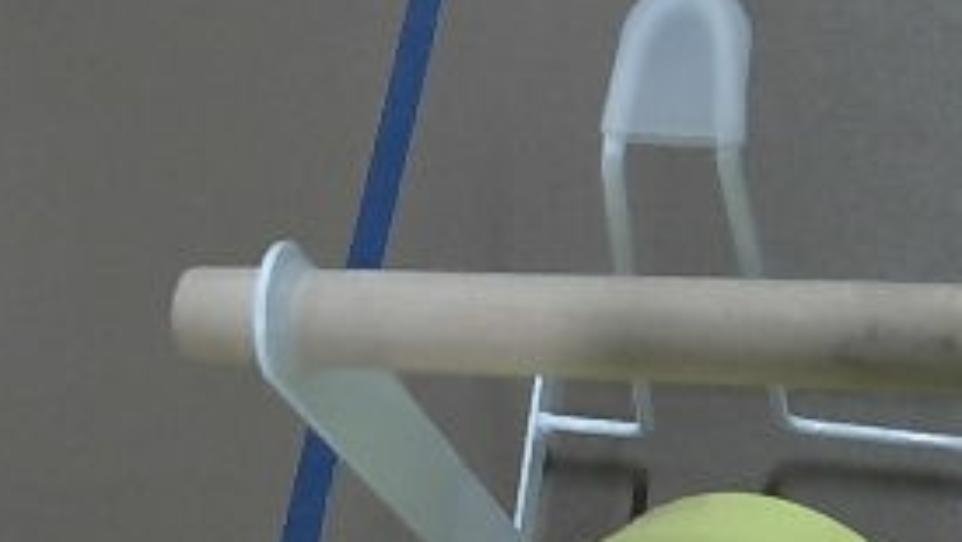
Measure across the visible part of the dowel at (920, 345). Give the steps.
Real size ~ 1.3 cm
Edges: (919, 388), (922, 283)
Size in pixels = sqrt((922 - 919)**2 + (388 - 283)**2) = 105 px
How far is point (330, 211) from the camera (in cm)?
42.6
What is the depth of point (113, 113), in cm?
45.8
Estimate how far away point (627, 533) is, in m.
0.252
